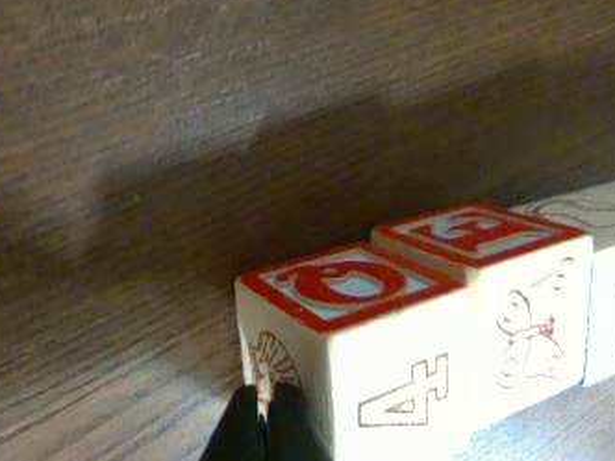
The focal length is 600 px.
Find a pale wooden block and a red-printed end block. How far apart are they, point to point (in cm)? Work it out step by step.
Pale wooden block: pixel (519, 256), depth ≈ 10.1 cm
Red-printed end block: pixel (351, 284), depth ≈ 10.1 cm
Gap in the image plane ≈ 2.9 cm
Depth gap = 10.1 - 10.1 = 0.0 cm
Distance = √(gap in the image plane² + depth gap²) = √(2.9² + 0.0²) = 2.9 cm
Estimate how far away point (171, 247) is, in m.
0.102
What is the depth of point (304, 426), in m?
0.077
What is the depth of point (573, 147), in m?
0.155
